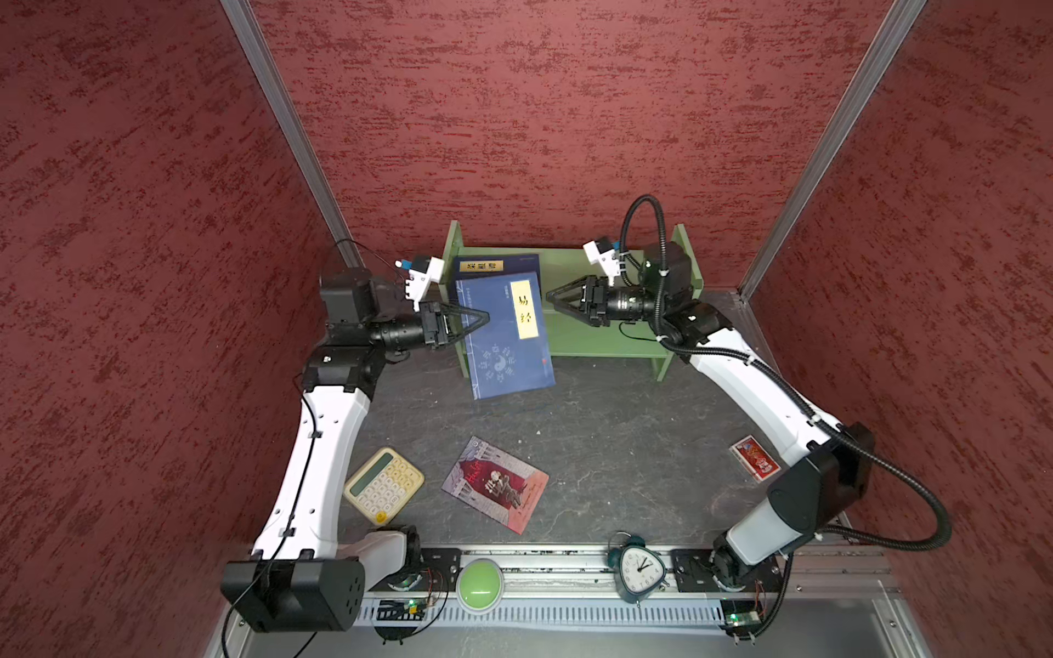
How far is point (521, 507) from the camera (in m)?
0.824
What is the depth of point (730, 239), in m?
1.129
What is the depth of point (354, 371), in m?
0.482
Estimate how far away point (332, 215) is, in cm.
103.8
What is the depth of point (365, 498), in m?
0.817
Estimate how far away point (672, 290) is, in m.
0.576
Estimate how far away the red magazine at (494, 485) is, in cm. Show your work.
Opposite edges: (453, 464), (536, 506)
Real span ≈ 20.2 cm
Span in the image = √((536 - 453)² + (506 - 464)²) = 93 px
Focal length ≈ 400 px
Distance from the camera = focal length × real span / span in the image = 400 × 20.2 / 93 = 86.9 cm
